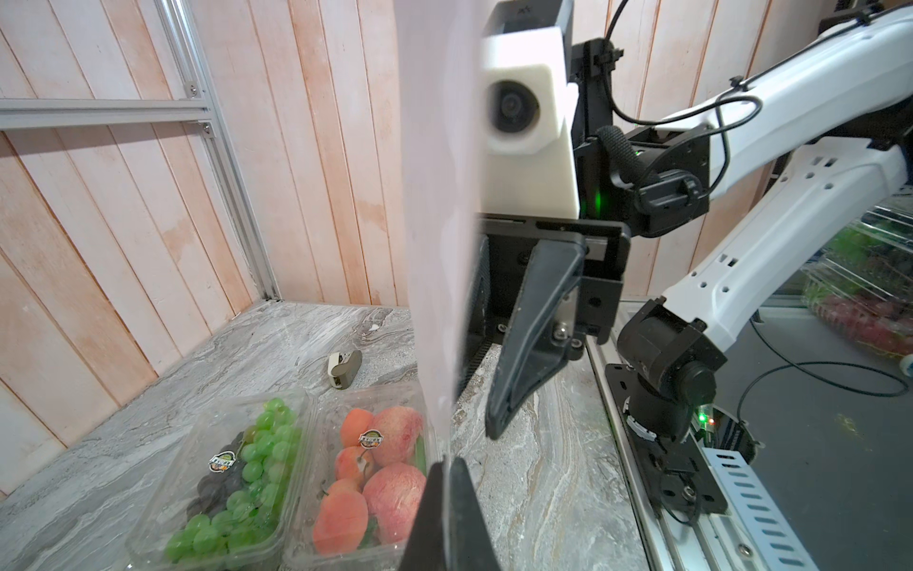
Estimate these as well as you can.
- Estimate how far the label located at (220, 462) sits to the left or right of the gripper tips. Roughly is fine.
- Left by 23 cm
- By how much should the gripper move forward to bring its tips level with the label located at (220, 462)? Roughly is fine.
- 15 cm
